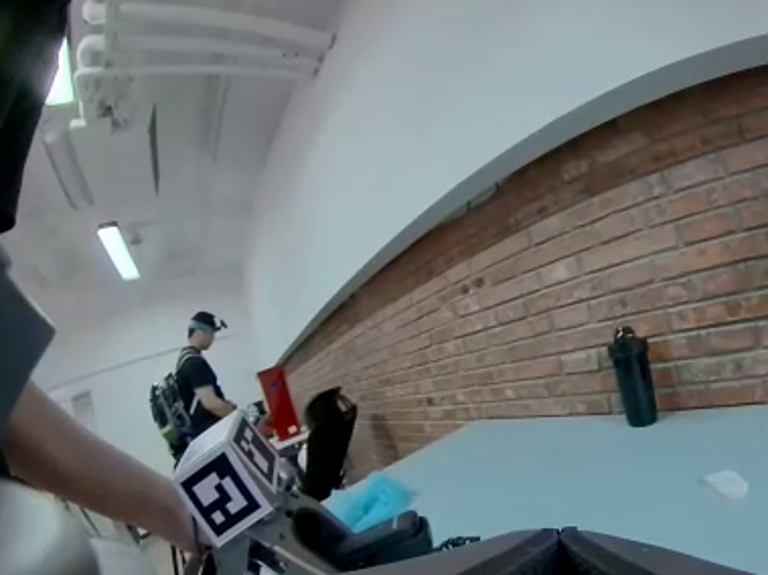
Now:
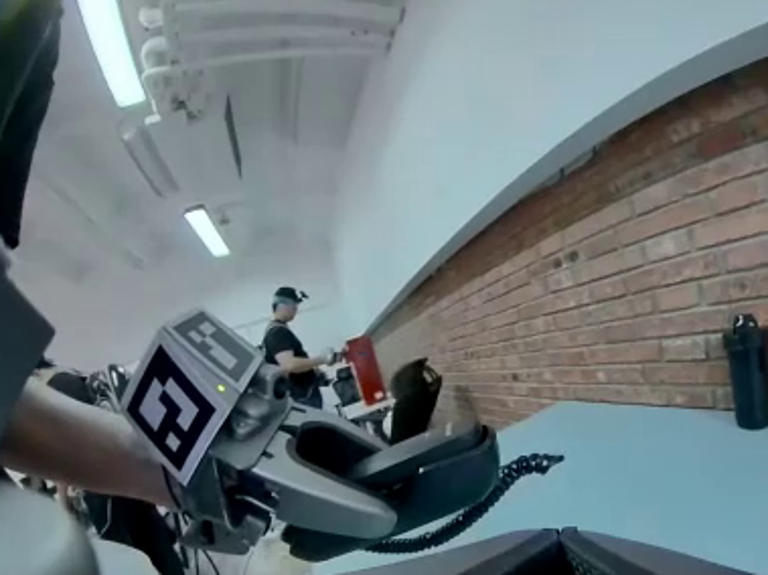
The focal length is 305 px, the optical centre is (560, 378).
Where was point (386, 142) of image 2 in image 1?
[304, 167]
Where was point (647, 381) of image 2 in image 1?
[550, 394]
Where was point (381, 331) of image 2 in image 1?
[294, 361]
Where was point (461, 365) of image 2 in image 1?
[375, 393]
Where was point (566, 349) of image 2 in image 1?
[475, 370]
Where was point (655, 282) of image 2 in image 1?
[551, 304]
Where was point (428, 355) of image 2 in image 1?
[342, 384]
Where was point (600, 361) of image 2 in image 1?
[508, 379]
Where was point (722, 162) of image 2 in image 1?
[605, 197]
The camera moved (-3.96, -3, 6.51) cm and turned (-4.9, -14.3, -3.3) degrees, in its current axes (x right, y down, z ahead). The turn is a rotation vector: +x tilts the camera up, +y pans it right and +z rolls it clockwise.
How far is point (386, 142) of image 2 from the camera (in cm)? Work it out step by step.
In image 1: (304, 167)
Lens distortion: too large to triangulate
Estimated depth ≈ 129.9 cm
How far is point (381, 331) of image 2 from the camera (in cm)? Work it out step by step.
In image 1: (294, 361)
Lens distortion: too large to triangulate
Estimated depth ≈ 285.8 cm
